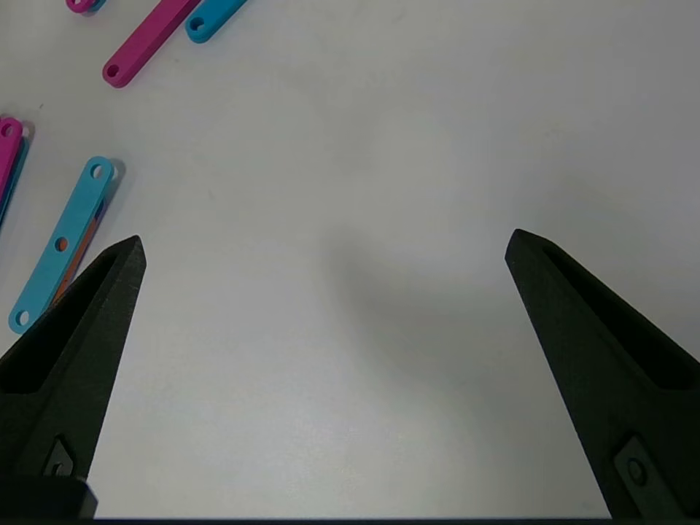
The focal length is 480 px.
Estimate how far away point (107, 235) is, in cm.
29.5
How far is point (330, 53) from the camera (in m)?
0.28
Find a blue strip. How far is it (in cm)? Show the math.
Position in the image: (86, 199)
Opposite edges: (20, 332), (107, 160)
Size in pixels = sqrt((107 - 20)^2 + (332 - 160)^2) = 193 px
Real size ≈ 11.6 cm
Depth = focal length * real size / size in pixels = 480 * 11.6 / 193 = 28.8 cm
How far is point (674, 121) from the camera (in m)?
0.23
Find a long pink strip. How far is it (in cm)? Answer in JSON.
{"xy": [5, 143], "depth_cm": 31.4}
